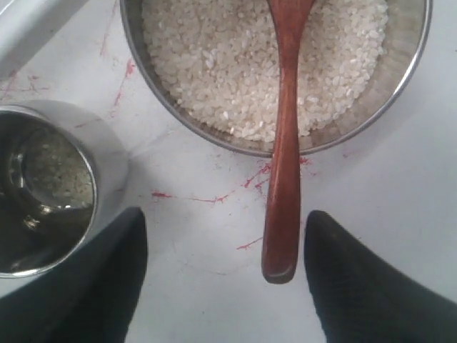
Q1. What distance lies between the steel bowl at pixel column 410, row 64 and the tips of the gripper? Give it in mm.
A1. ~113 mm

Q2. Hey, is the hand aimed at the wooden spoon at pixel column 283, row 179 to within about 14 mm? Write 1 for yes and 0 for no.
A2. 0

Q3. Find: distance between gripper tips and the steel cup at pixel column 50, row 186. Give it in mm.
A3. ~133 mm

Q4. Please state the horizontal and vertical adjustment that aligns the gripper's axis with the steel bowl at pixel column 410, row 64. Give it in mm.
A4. right: 79 mm / up: 56 mm

